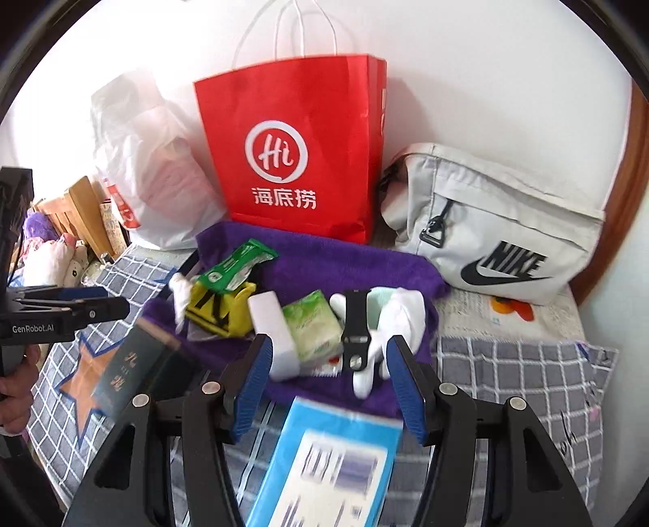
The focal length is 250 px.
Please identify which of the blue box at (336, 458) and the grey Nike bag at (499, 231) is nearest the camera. the blue box
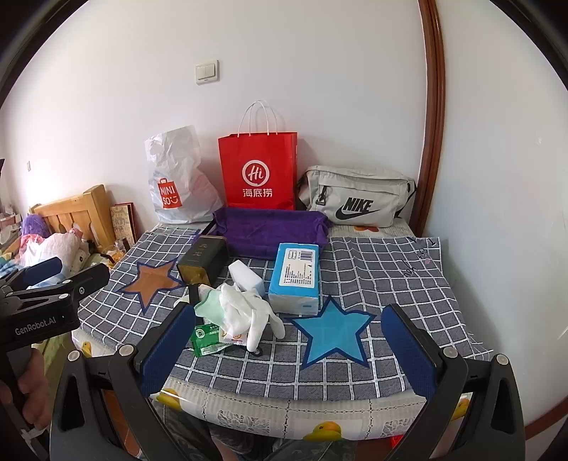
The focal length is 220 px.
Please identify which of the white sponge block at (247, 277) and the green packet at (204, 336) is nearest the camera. the green packet
